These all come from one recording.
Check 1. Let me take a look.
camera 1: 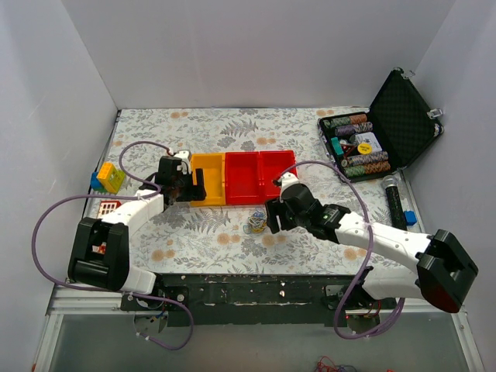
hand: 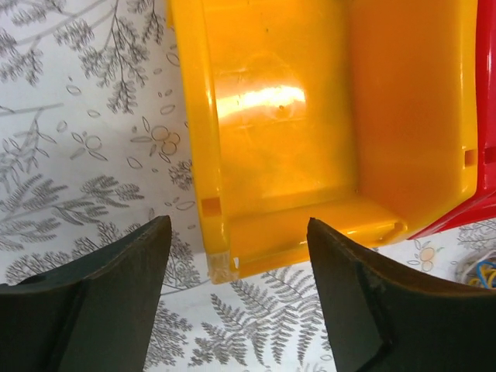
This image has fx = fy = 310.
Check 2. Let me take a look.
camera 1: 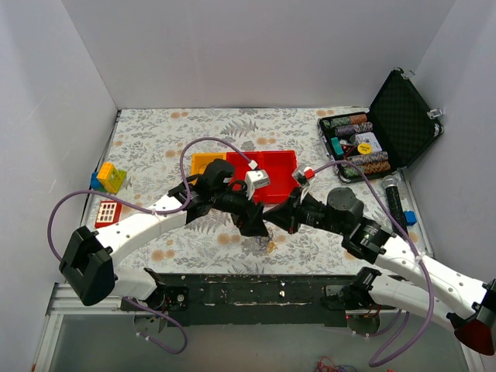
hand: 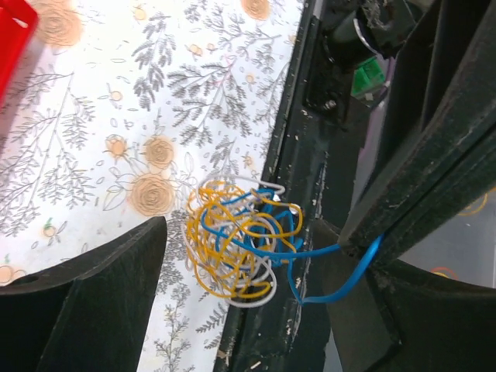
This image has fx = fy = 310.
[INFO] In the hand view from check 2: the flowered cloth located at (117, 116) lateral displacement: 115 mm to the left.
